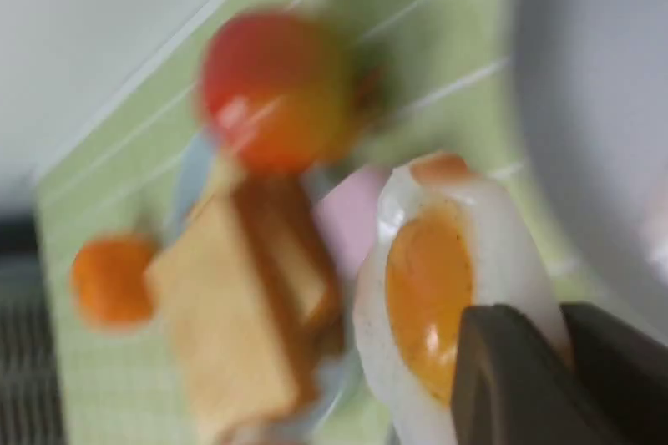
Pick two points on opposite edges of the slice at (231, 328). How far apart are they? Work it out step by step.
Real size: about 10.4 cm
Edges: (194, 222), (264, 420)
Size in pixels = sqrt((264 - 194)^2 + (420 - 222)^2) = 210 px
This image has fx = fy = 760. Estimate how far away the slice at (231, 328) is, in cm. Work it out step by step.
Depth = focal length * real size / size in pixels = 760 * 10.4 / 210 = 37.6 cm
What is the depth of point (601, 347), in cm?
9.2
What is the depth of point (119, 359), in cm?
66.1
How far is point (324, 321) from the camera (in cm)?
35.1
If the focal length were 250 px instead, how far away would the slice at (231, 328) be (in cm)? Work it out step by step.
Depth = focal length * real size / size in pixels = 250 * 10.4 / 210 = 12.4 cm
